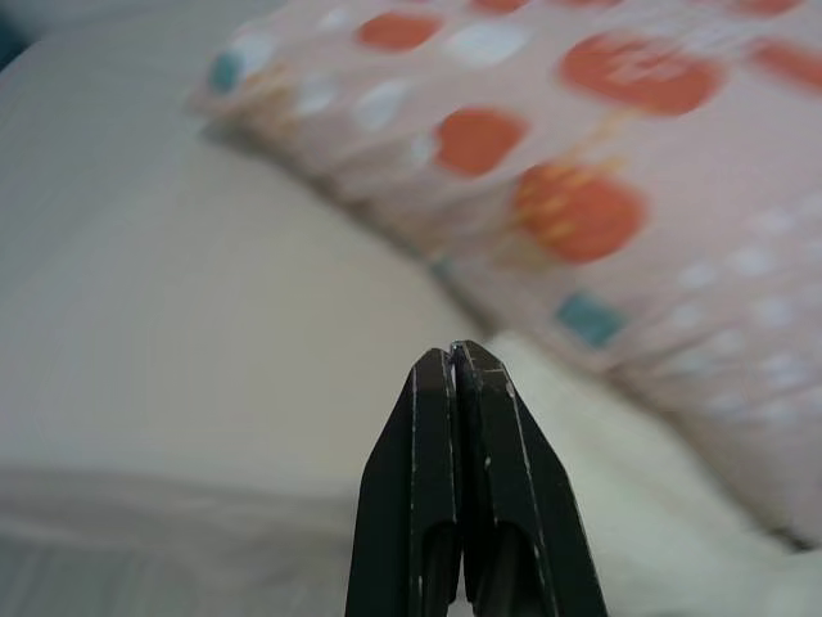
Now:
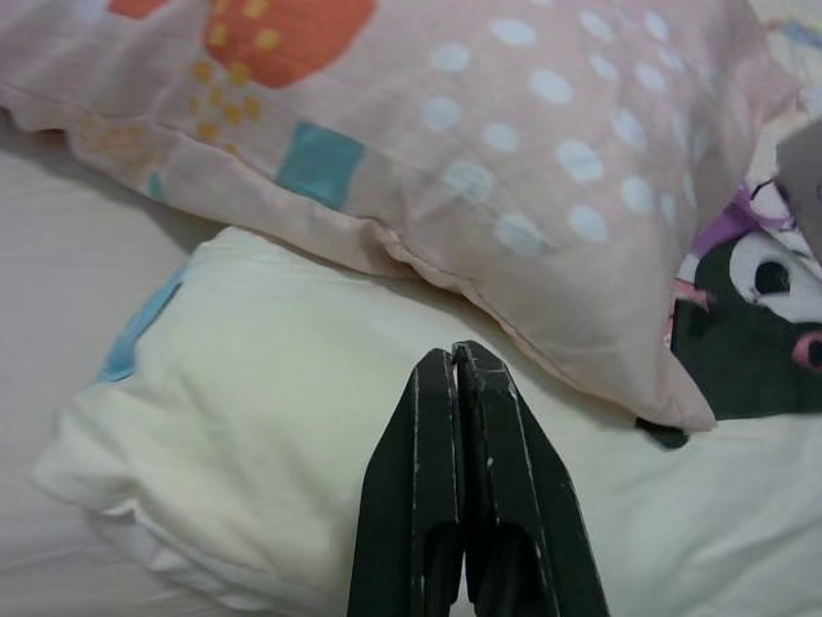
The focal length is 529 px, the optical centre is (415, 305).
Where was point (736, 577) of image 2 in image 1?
out of view
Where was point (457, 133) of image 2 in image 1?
[694, 331]
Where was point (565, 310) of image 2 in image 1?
[753, 460]
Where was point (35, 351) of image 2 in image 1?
[370, 376]
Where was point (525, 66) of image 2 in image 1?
[755, 289]
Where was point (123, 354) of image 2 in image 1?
hidden
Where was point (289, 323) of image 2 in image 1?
[559, 424]
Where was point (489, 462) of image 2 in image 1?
on the gripper
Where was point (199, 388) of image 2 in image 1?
hidden
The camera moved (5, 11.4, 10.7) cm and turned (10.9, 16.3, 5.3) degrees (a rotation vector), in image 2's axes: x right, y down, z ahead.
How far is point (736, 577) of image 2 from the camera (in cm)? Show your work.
Match in image 1: out of view, so can't triangulate
Depth by eye ≈ 18.1 cm
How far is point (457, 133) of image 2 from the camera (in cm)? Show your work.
Match in image 1: (694, 331)
Lens distortion: small
With the camera's turn undone = (694, 331) rotated by (-10.9, -16.3, -5.3) degrees = (532, 409)
Disparity in y = 409 - 133 = 276 px
Pixels from centre = 409 - 305 = 104 px
Depth = (focal length · move down - pixels from centre · move ahead) / disparity = (529 · 11.4 - 104 · 10.7) / 276 = (6030.6 - 1112.8) / 276 = 4917.8 / 276 = 17.8 cm
